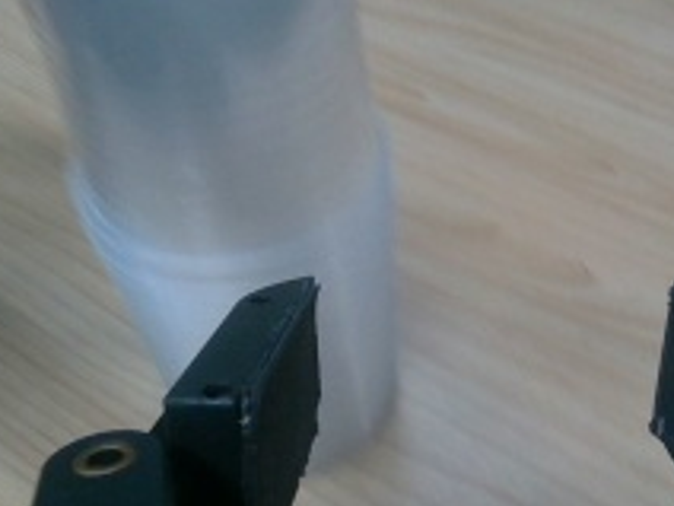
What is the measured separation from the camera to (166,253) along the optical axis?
15.3 centimetres

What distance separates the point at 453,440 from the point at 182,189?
12.2 centimetres

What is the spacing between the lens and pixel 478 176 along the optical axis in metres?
0.298

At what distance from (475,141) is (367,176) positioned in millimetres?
170

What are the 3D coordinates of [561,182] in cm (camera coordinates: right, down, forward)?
(9.7, -3.0, 29.2)

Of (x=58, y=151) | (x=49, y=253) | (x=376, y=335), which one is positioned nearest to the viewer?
(x=376, y=335)

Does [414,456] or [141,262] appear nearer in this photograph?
[141,262]

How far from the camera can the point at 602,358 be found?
231 mm

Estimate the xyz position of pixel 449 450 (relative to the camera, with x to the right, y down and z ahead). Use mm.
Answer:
(36, 62, 212)

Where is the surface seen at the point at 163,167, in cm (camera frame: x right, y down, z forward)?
(-3.3, -1.6, 14.0)

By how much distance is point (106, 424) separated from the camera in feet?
0.753

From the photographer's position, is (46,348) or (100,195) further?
(46,348)

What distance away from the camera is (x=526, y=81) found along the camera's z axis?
1.132 feet

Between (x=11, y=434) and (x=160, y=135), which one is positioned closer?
(x=160, y=135)

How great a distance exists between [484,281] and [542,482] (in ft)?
0.269

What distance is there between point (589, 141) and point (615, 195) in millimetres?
37

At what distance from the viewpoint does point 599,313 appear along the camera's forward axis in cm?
24.4

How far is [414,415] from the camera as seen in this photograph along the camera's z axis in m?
0.222

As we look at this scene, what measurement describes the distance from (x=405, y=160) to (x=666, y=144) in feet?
0.395

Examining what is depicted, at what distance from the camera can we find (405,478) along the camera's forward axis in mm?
207

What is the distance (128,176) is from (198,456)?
0.286 ft

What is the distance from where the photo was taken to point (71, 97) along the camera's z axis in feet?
0.470

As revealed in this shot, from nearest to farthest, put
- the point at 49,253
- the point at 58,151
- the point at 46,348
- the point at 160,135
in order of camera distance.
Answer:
1. the point at 160,135
2. the point at 46,348
3. the point at 49,253
4. the point at 58,151
